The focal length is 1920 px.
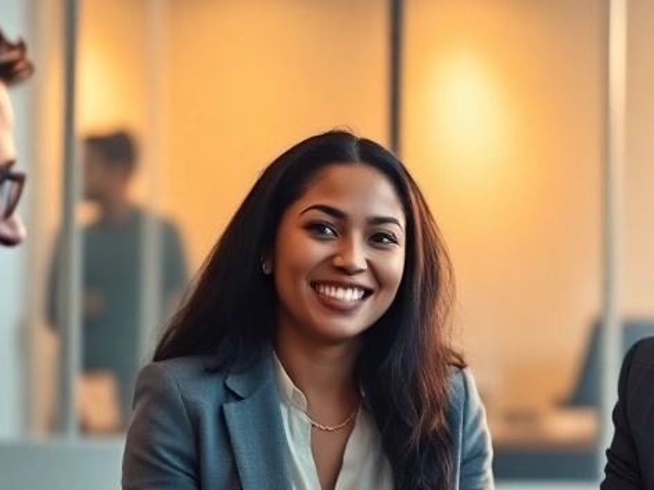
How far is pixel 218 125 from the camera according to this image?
315 inches

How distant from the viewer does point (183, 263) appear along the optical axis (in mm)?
7402

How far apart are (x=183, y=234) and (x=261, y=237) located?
460 cm

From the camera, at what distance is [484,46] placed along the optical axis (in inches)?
362

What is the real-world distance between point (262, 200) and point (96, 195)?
407cm

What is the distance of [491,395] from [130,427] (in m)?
6.24

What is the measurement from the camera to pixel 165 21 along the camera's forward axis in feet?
25.7

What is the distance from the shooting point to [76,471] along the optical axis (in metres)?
6.08

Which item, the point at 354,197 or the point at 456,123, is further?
the point at 456,123

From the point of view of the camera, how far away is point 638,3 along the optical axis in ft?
30.0

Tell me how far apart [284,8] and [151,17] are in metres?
0.59

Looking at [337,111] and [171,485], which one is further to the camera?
[337,111]

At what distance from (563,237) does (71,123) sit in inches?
144

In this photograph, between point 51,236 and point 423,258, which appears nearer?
point 423,258

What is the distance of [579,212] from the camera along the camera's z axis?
948 centimetres

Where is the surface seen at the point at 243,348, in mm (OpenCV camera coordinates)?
(-134, 166, 3104)

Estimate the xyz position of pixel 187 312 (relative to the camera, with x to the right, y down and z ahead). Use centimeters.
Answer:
(-23, 11, 318)

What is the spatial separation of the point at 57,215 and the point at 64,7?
86cm

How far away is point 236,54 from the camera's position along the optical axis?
26.8 ft

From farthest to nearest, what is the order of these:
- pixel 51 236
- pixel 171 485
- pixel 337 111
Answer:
pixel 337 111 > pixel 51 236 > pixel 171 485

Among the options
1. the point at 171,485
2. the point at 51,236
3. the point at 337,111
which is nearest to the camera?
the point at 171,485

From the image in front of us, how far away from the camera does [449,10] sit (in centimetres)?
912

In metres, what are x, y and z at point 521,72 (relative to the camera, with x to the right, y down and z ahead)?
(0.94, -0.84, 9.30)
